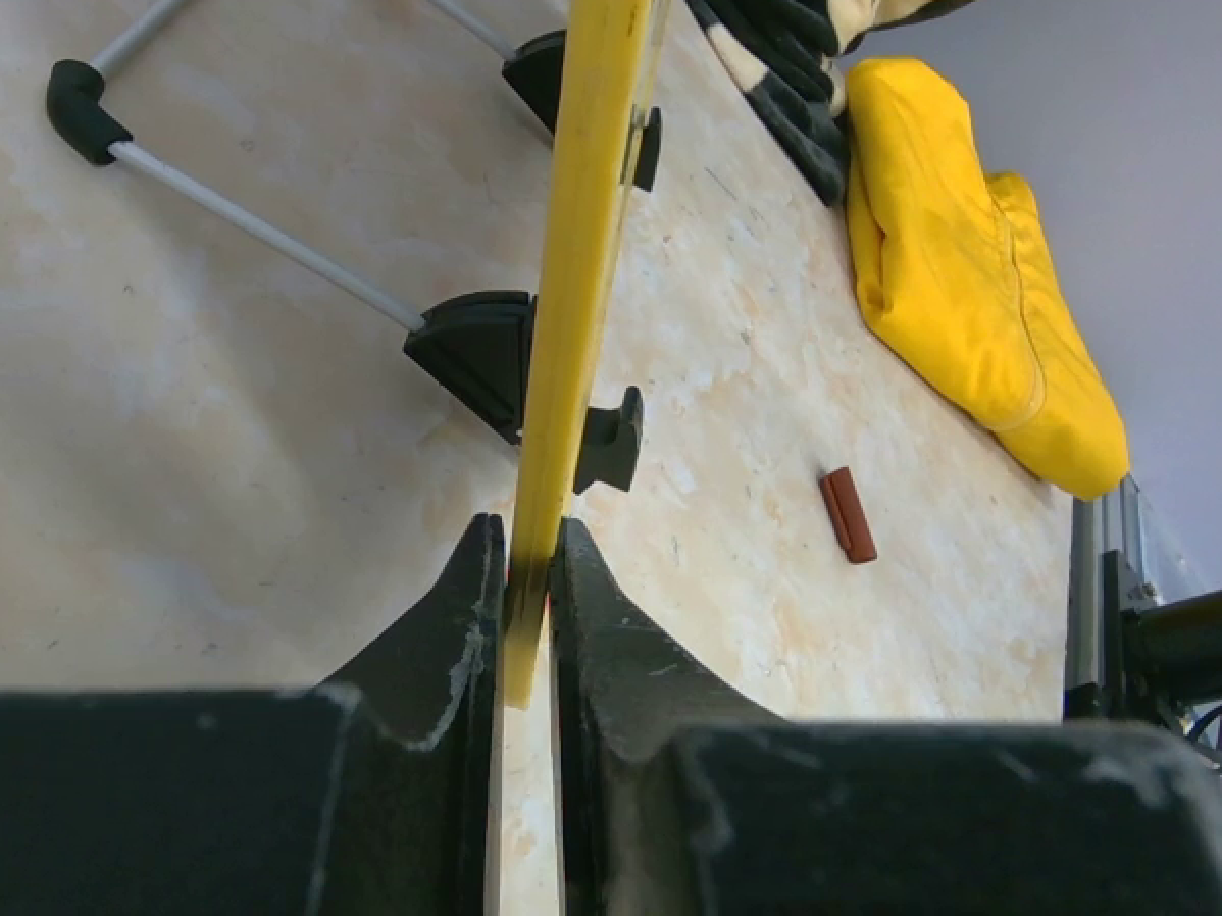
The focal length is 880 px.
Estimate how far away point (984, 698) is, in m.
0.40
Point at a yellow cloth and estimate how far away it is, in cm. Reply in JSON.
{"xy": [961, 302], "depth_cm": 52.6}
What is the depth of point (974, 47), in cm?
74.0
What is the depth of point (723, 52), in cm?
53.8
